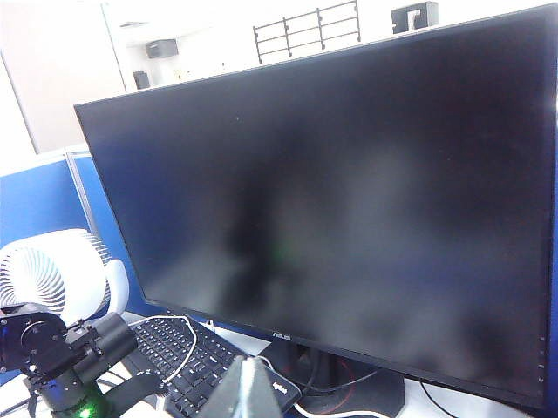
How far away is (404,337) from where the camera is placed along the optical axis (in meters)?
0.393

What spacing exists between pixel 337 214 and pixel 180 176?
0.645ft

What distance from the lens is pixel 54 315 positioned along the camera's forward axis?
0.434 m

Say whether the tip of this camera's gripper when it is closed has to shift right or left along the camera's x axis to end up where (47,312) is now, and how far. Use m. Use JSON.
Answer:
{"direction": "left", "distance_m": 0.245}

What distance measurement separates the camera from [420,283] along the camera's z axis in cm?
36.0

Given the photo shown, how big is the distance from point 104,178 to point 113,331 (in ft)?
0.662

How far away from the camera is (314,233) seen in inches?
15.66

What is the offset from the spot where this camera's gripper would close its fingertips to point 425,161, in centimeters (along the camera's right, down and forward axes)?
(12.1, -7.4, 21.9)

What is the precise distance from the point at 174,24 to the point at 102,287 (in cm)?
507.0

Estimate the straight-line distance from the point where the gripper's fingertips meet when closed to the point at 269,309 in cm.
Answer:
39.0

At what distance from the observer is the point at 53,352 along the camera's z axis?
0.426 metres

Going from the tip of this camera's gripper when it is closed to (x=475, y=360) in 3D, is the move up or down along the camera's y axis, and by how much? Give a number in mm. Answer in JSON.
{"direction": "down", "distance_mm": 102}

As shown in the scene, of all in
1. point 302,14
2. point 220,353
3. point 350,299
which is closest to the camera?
point 350,299

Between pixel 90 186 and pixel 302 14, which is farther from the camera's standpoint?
pixel 302 14

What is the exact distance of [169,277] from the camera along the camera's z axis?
1.821 feet

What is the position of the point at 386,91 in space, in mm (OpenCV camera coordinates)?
(80, -90, 308)

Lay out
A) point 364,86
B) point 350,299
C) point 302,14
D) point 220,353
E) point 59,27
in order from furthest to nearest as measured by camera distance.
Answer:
point 302,14 > point 59,27 > point 220,353 > point 350,299 > point 364,86

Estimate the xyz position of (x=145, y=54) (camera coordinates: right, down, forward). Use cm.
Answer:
(-181.7, -201.0, 521.9)

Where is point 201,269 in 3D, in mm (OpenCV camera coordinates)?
(-106, 80, 512)

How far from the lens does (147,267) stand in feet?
1.880

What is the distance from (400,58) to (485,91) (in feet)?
0.207

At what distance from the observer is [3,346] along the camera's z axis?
40.1 centimetres

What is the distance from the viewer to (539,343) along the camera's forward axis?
327 millimetres

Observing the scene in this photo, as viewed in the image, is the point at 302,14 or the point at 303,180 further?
the point at 302,14

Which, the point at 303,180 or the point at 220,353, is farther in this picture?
the point at 220,353

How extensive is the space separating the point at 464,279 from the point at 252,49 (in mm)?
5333

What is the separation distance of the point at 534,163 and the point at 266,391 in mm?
273
